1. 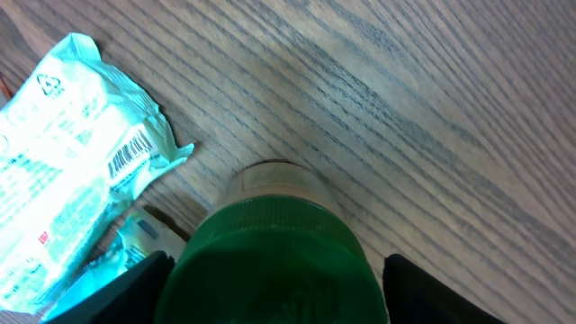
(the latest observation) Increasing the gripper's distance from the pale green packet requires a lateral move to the right.
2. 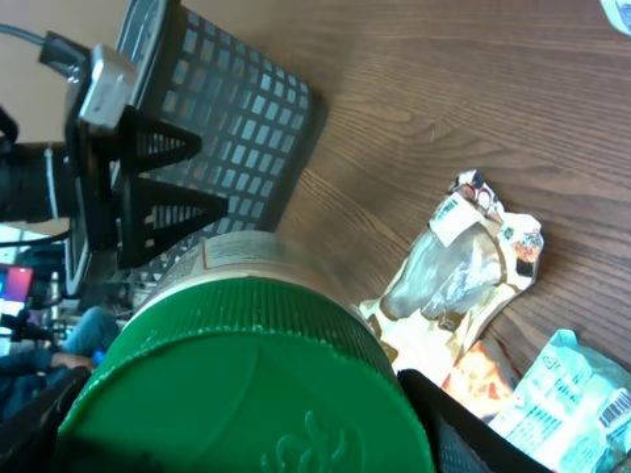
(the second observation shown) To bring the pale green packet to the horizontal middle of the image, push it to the left.
